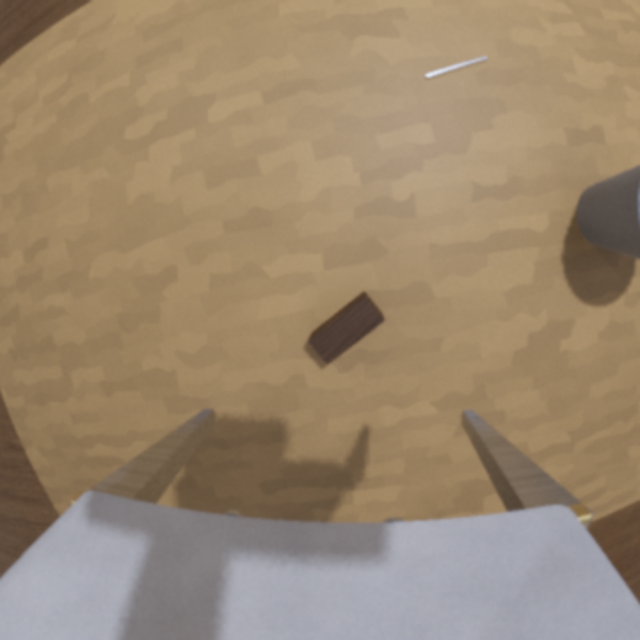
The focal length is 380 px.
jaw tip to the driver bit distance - 30.5cm
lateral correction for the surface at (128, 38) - left
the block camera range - 29.1cm
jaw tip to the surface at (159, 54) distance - 36.8cm
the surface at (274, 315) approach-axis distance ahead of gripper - 16.9cm
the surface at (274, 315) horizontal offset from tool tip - 6.3cm to the left
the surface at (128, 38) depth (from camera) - 26.0cm
